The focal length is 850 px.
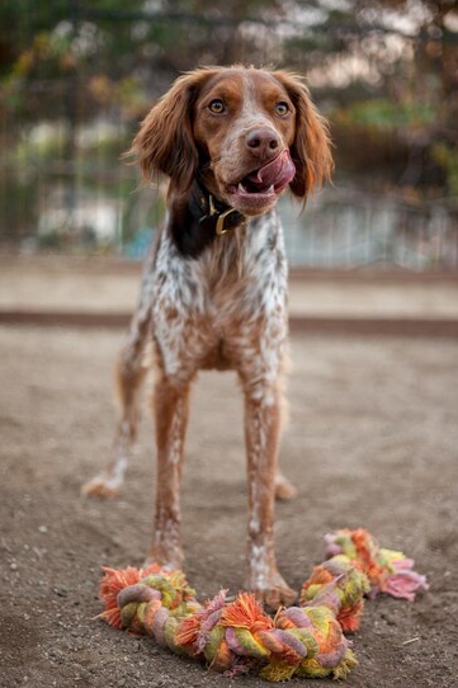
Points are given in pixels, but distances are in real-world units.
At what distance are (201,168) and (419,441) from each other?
6.20ft

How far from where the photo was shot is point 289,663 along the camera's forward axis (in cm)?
190

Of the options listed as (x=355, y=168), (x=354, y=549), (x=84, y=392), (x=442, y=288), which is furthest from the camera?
(x=355, y=168)

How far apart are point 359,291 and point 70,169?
3.11 metres

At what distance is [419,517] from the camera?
297 cm

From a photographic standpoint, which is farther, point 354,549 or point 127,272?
point 127,272

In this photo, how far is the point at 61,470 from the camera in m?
3.36

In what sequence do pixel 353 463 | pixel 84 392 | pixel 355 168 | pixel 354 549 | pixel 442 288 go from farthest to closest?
pixel 355 168 → pixel 442 288 → pixel 84 392 → pixel 353 463 → pixel 354 549

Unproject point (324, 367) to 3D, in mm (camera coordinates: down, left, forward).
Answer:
(146, -590, 5254)

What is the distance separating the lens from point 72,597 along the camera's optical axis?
2.28 m

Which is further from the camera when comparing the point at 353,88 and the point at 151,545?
the point at 353,88

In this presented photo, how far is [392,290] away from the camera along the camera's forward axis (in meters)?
7.63

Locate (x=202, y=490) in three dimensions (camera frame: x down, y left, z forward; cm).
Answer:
(56, 10, 322)

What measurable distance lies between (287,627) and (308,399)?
2.64 m

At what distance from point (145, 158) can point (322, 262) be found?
6794mm

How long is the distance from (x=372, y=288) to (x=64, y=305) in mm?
2859

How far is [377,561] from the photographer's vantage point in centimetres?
241

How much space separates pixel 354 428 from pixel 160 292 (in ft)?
5.66

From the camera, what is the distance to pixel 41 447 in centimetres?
359

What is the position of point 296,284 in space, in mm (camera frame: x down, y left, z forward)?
(-539, -614, 7745)

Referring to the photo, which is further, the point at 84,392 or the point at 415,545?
the point at 84,392

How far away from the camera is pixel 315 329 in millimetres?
6136

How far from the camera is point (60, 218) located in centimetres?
895
